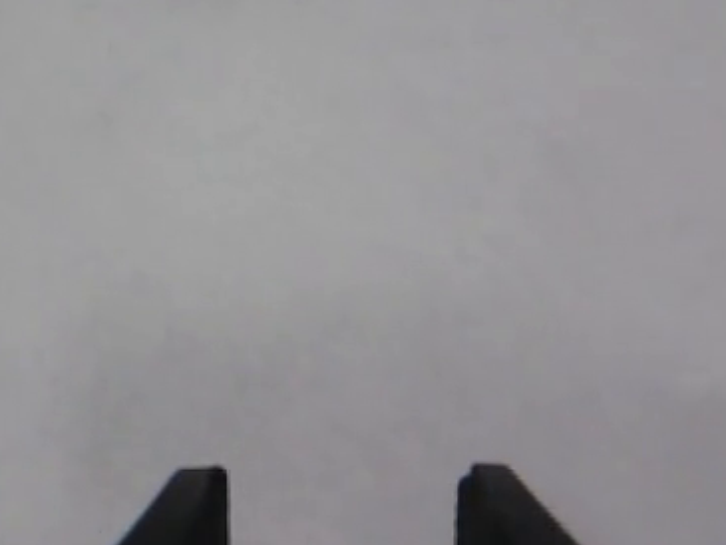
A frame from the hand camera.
farther from lens, the point at [667, 498] or the point at [329, 295]	The point at [329, 295]
the point at [267, 500] camera depth	186 millimeters
more distant: the point at [102, 299] or the point at [681, 476]	The point at [102, 299]
the point at [267, 500] ↔ the point at [329, 295] distance	41 millimeters
true distance the point at [102, 299] to the point at [681, 434]	119 millimeters
the point at [681, 434] camera range	169 millimeters
spatial distance the point at [667, 498] to the point at [681, 476]	4 millimeters
